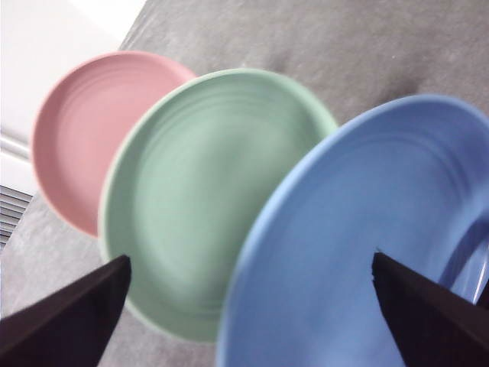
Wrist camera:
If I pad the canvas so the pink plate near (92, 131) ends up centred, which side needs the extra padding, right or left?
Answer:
left
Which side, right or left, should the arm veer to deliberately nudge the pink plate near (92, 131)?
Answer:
left
